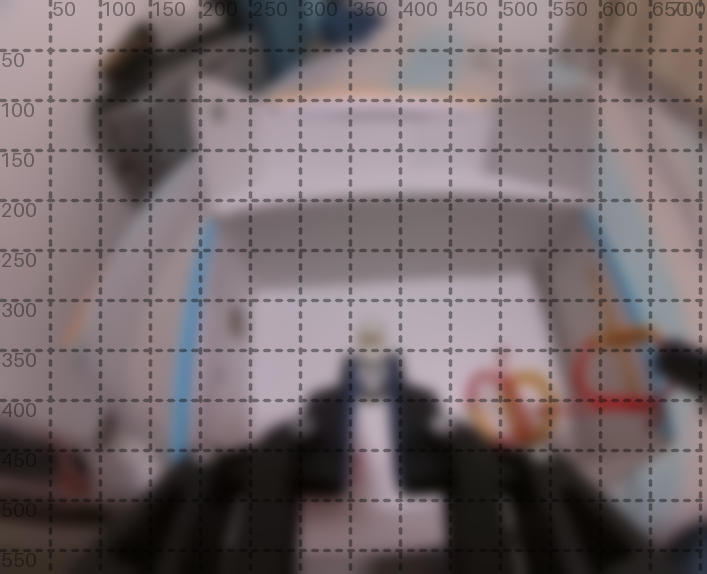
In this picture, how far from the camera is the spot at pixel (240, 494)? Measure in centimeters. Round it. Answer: Approximately 6 centimetres.
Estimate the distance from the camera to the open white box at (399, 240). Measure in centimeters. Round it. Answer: Approximately 28 centimetres.
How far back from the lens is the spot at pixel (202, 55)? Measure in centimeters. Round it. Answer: Approximately 53 centimetres.
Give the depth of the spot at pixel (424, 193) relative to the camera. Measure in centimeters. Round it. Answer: Approximately 23 centimetres.
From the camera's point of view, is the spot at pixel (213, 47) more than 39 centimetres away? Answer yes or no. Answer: Yes.
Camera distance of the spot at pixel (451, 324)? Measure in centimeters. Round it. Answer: Approximately 30 centimetres.
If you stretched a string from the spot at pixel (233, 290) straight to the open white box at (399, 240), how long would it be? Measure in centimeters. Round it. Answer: Approximately 15 centimetres.
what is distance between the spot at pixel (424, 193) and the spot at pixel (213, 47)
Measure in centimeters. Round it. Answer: Approximately 73 centimetres.
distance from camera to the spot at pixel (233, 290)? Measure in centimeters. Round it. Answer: Approximately 27 centimetres.
